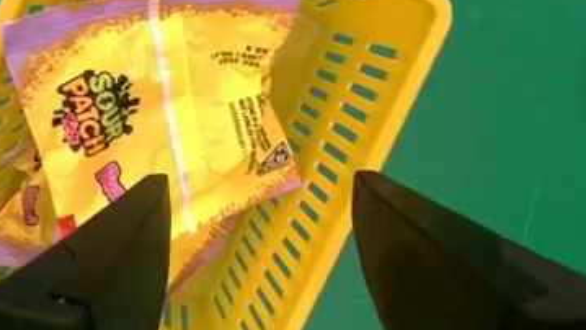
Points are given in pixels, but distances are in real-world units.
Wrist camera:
<question>Let me check the distance from the spot at pixel [85, 17] to the spot at pixel [408, 98]. Tell me briefly.</question>
<answer>I get 9.3 cm.</answer>
<question>Tell me how far it is between the spot at pixel [397, 244] and the spot at pixel [456, 165]. Tell me briefly.</question>
<answer>It's about 15.8 cm.</answer>
<question>depth check: the spot at pixel [456, 165] beyond the basket at [340, 66]?</question>
<answer>yes</answer>
<question>What's the straight distance from the spot at pixel [581, 286] over to the basket at [340, 66]? Tell me briefly.</question>
<answer>Just about 13.0 cm.</answer>
<question>Measure the straight-line distance from the spot at pixel [521, 224] to the spot at pixel [22, 195]. Tell me briefly.</question>
<answer>They're about 21.2 cm apart.</answer>
